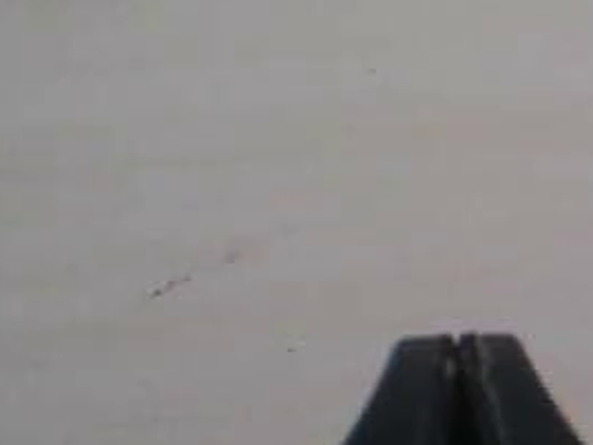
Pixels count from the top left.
Estimate how far the spot at (408, 368) lies from the spot at (545, 120) in the physical scene. Tell me briefly.

About 35.0 cm apart.

Judge whether the spot at (408, 368) lies more than 20 cm away from the camera.

no

Please report the distance between the lens and the spot at (456, 273). Answer in a sentence.

It's roughly 37.7 cm from the lens.

Work out which of the spot at (383, 295) and the spot at (545, 120) is closer to the camera. Answer in a sentence.

Pretty sure it's the spot at (383, 295).

